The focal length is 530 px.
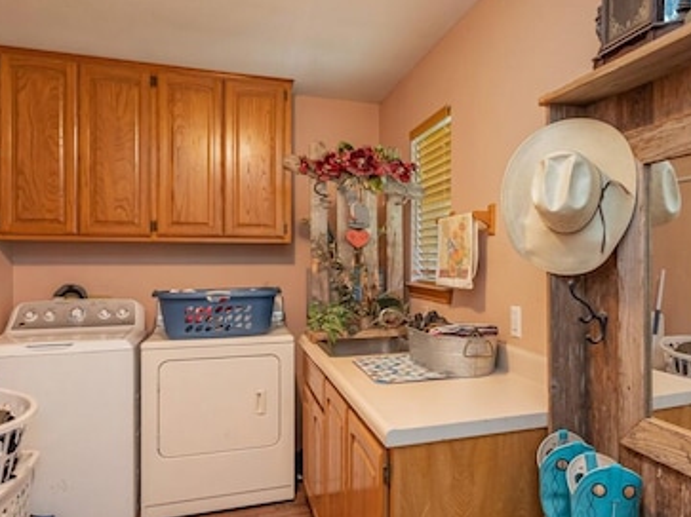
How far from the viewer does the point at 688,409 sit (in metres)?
1.04

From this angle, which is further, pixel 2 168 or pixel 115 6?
pixel 2 168

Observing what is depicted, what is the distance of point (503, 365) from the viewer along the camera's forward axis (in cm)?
190

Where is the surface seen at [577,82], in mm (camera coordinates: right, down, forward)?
(572, -432, 1201)

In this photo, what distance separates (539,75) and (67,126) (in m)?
2.58

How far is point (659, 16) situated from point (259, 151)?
257cm

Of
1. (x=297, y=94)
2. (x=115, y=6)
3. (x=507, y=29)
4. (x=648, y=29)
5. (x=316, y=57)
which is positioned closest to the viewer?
(x=648, y=29)

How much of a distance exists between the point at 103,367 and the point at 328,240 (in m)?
1.22

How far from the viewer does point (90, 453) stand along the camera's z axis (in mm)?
2778

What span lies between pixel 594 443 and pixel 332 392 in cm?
105

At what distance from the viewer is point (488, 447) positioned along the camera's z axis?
1358 mm

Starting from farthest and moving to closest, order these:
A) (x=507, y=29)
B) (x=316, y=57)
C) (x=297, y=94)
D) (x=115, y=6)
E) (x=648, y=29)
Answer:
(x=297, y=94)
(x=316, y=57)
(x=115, y=6)
(x=507, y=29)
(x=648, y=29)

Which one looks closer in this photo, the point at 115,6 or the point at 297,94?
the point at 115,6

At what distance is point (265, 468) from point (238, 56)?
2.26m

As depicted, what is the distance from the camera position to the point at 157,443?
9.52 ft

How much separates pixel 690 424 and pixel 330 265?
198cm

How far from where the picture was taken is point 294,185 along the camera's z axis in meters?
3.57

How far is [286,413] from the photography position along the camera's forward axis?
119 inches

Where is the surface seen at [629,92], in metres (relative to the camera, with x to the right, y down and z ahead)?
(0.70, -0.41, 1.18)

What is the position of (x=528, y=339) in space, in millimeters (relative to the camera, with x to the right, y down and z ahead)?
(651, 285, 1773)

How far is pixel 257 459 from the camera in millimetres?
2989

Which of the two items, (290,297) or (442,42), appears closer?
(442,42)

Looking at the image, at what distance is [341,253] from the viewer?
2761 millimetres
